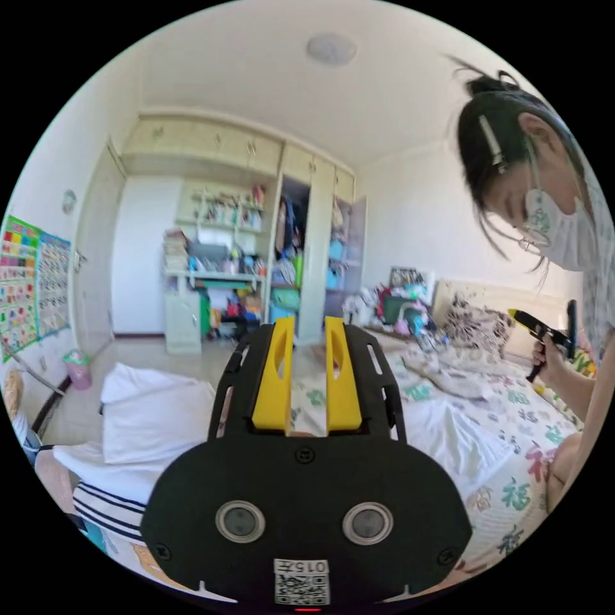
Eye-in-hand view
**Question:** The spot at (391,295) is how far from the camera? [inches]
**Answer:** Estimated at 79.8 in.

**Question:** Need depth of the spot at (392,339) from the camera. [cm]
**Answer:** 174.3 cm, roughly.

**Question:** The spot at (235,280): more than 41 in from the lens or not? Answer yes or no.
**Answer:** Yes

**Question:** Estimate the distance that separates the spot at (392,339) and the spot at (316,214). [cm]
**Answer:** 205.5 cm or so.

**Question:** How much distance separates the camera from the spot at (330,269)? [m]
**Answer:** Approximately 2.933 m.

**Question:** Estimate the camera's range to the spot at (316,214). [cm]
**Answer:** I'd say 247.4 cm.

